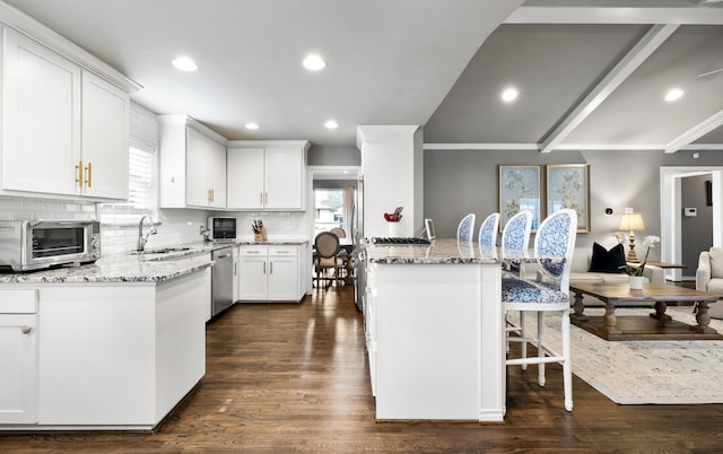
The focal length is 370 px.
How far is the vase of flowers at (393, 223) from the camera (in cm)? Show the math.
Opposite edges: (399, 206), (395, 237)
Actual size ~ 35.2 cm
Apparent size = sqrt((399 - 395)**2 + (237 - 206)**2) = 31 px
Distance from the camera = focal length * actual size / apparent size = 370 * 35.2 / 31 = 420.1 cm
